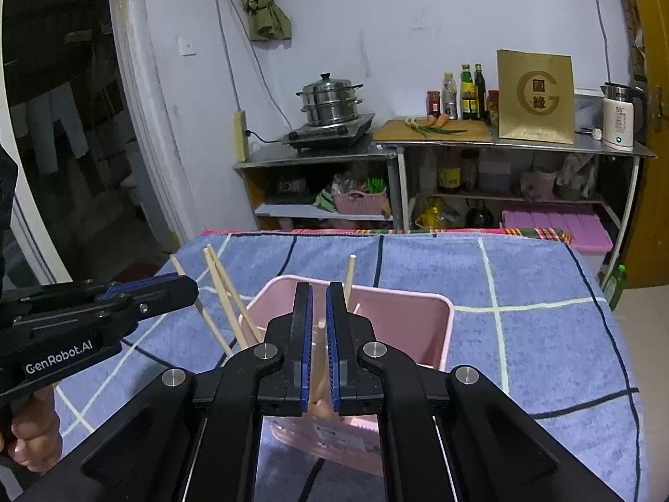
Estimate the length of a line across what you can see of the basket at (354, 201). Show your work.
Actual size: about 21.8 cm
Opposite edges: (335, 203), (386, 202)
Size in the image = sqrt((386 - 335)^2 + (203 - 202)^2) = 51 px
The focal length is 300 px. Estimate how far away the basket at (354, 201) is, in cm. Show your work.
Distance from the camera = focal length * actual size / size in the image = 300 * 21.8 / 51 = 128.2 cm
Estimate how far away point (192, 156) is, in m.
1.126
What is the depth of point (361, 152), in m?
1.081
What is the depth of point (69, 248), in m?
2.400
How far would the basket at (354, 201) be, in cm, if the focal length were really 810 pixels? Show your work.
Distance from the camera = focal length * actual size / size in the image = 810 * 21.8 / 51 = 346.2 cm
